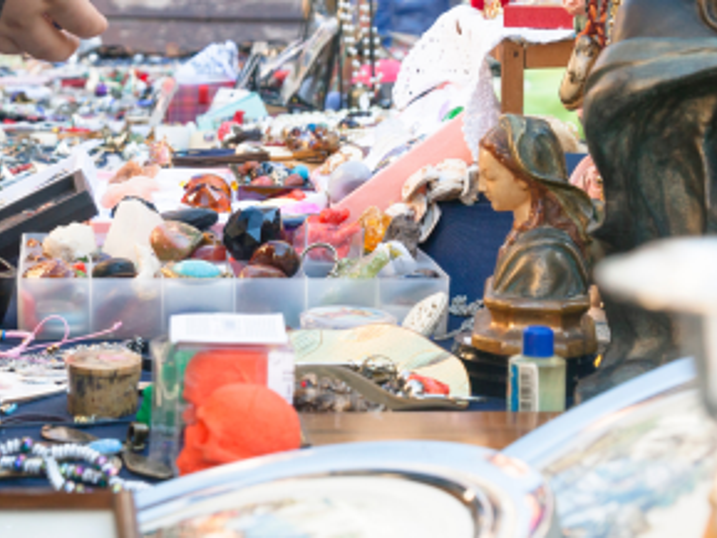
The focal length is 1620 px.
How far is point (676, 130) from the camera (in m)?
0.947
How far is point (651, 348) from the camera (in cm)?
98.7
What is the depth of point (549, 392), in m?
0.953
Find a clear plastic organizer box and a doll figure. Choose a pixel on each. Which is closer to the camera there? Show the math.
Clear plastic organizer box: pixel (204, 293), depth ≈ 121.0 cm
Doll figure: pixel (534, 244), depth ≈ 103.6 cm
Compare the depths: 103.6 < 121.0
Answer: doll figure
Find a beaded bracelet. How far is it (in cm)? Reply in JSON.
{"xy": [40, 464], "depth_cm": 90.8}
